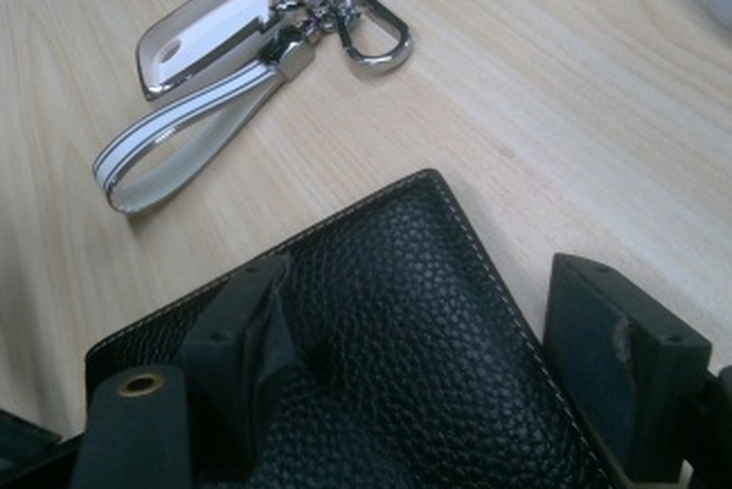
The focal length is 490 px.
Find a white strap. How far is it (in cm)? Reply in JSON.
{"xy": [226, 104], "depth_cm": 16.8}
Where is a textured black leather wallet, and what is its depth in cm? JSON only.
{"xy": [426, 433], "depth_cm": 9.7}
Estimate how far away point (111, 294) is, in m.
0.166
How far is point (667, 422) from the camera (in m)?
0.067
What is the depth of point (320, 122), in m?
0.160
